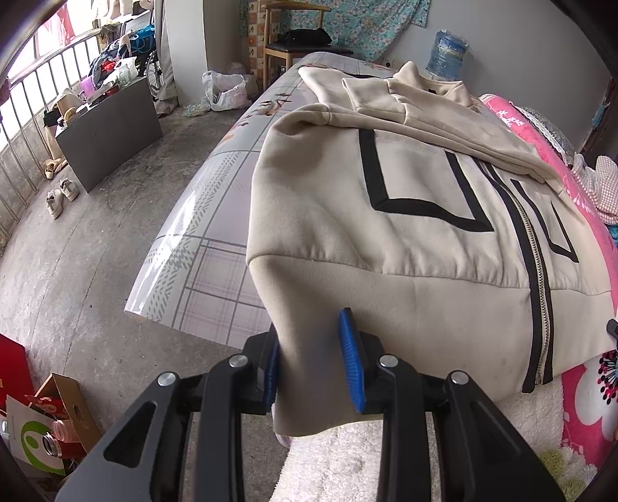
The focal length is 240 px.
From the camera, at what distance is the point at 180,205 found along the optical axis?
16.9cm

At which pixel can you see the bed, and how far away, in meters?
(201, 216), 0.154 meters

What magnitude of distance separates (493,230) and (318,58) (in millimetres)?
578

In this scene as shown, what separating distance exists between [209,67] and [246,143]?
4.825ft

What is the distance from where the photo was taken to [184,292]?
12.7cm

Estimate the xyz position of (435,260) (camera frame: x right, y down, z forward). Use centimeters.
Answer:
(8.0, 0.0, 13.7)

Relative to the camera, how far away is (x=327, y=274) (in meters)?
0.122

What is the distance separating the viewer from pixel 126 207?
762 mm

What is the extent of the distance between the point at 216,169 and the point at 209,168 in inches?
0.45

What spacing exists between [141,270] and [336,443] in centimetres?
18.6

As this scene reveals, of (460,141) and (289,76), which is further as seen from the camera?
(289,76)

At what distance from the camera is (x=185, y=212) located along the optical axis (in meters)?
0.159

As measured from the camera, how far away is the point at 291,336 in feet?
0.329

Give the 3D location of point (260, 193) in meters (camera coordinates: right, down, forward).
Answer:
(-0.030, -0.042, 0.143)

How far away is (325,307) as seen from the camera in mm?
114

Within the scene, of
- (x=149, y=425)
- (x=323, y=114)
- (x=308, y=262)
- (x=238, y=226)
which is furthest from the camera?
(x=323, y=114)

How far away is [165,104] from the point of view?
1145 mm

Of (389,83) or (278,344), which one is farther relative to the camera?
(389,83)
